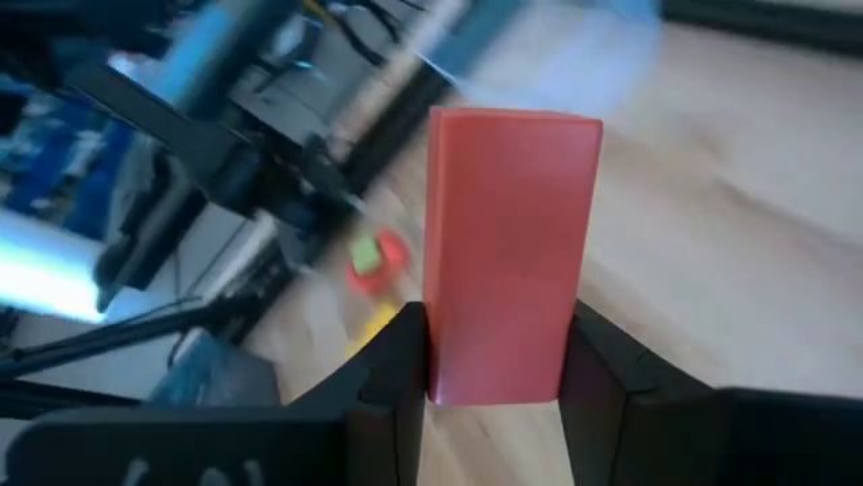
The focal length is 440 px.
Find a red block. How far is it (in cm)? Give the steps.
Pixel: (510, 250)
Endpoints: (506, 403), (515, 109)
Size in the image = sqrt((515 - 506)^2 + (403 - 109)^2) = 294 px
Real size: about 5.9 cm
Distance from the camera = focal length * real size / size in the image = 440 * 5.9 / 294 = 8.8 cm
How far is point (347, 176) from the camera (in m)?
0.540
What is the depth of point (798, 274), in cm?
22.9
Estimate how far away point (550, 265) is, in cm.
8.4
